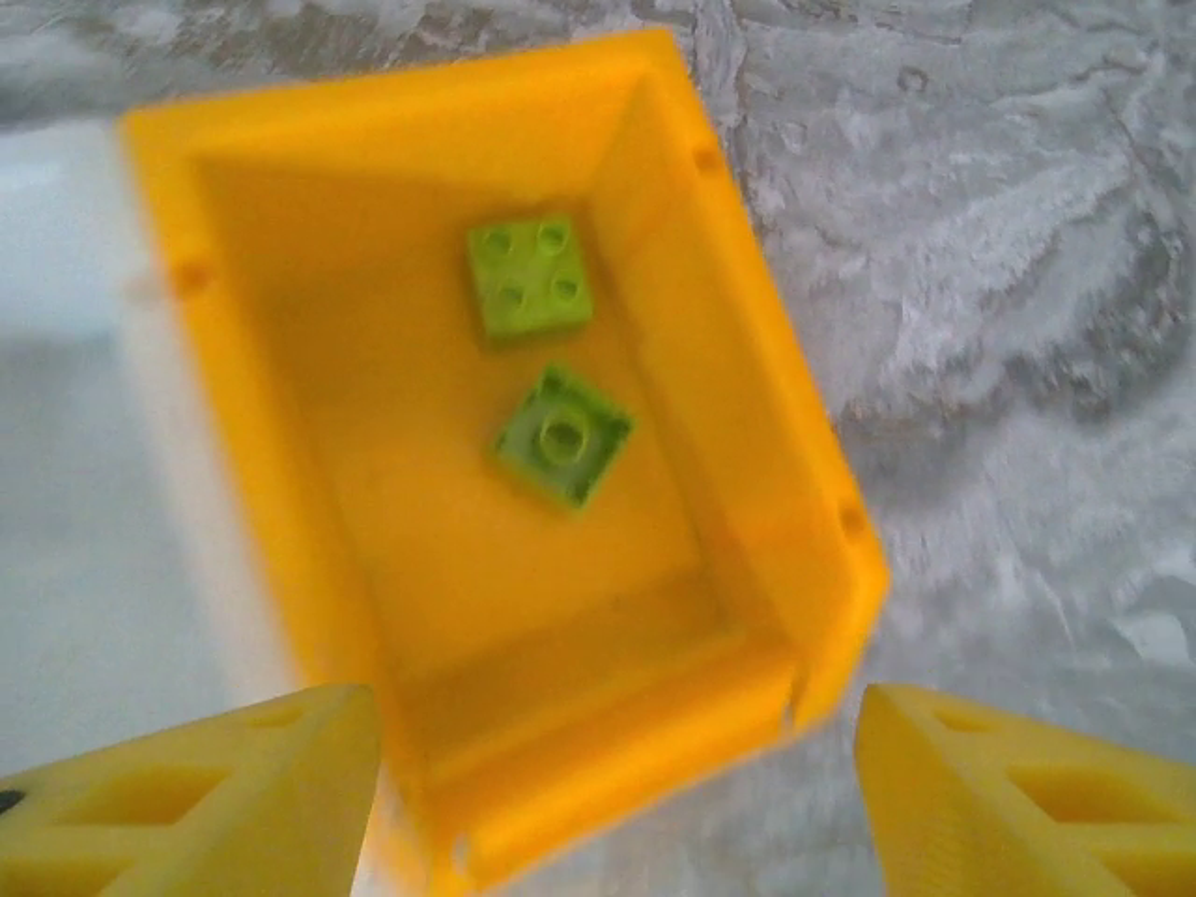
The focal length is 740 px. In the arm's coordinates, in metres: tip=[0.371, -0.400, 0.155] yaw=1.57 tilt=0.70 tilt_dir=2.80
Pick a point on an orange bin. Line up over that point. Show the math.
Orange bin: pixel (748, 374)
Spot straight below the gripper: (500, 656)
Error right in the picture ≈ 0.048 m
Error up in the picture ≈ 0.068 m
Picture right, in the arm's axes = (cos(yaw), sin(yaw)) = (cos(1.57), sin(1.57)) = (0.001, 1.000)
Picture up, in the arm's axes = (-sin(yaw), cos(yaw)) = (-1.000, 0.001)
Move = error right × picture right + error up × picture up = 0.048 × (0.001, 1.000) + 0.068 × (-1.000, 0.001) = (-0.068, 0.048) m
New position = tip + move = (0.371, -0.400) + (-0.068, 0.048) = (0.303, -0.352) m
Distance to move = √((-0.068)² + 0.048²) = 0.083 m
Lined up to begin with (within 0.02 m)? 0.083 ≥ 0.02, so no
